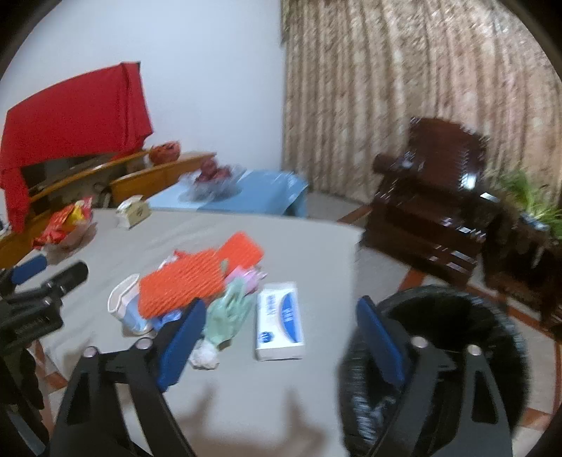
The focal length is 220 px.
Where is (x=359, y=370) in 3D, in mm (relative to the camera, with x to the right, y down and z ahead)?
(88, 149, 201)

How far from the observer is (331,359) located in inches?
9.78

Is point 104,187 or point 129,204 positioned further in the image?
point 104,187

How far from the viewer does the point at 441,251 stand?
99.3 cm

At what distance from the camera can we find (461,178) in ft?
3.824

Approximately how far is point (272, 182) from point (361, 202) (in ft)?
4.948

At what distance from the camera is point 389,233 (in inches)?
48.29

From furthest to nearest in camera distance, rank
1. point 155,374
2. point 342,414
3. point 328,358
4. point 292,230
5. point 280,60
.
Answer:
point 280,60, point 292,230, point 328,358, point 342,414, point 155,374

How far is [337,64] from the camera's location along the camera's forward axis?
5.434ft

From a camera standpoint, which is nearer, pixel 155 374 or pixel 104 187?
pixel 155 374

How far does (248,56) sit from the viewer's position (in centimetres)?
168.2

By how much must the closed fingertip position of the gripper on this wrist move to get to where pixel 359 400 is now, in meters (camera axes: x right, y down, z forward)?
(0.080, 0.131, 0.038)

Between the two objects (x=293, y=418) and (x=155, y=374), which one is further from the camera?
(x=293, y=418)

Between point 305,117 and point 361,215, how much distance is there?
4.329 ft

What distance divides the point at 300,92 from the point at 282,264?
245.0cm

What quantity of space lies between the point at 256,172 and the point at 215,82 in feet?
4.364

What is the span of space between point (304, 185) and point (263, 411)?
1.051m

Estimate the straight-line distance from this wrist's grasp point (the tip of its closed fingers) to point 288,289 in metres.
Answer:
0.206

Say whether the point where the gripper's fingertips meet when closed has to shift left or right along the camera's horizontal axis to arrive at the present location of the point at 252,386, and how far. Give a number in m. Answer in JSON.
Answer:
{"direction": "left", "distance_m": 0.036}

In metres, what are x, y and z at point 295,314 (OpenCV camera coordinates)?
(0.020, 0.102, 0.284)

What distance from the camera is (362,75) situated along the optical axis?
1.572 metres

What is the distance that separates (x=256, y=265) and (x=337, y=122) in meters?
2.125

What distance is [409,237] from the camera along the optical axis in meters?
1.133

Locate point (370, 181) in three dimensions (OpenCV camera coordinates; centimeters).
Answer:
(91.9, -59.6, 202.7)

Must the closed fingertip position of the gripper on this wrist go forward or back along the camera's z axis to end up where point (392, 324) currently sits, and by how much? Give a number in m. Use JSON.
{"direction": "back", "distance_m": 0.048}

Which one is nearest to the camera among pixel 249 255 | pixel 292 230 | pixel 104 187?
pixel 249 255

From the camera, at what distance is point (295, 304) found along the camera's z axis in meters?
0.300
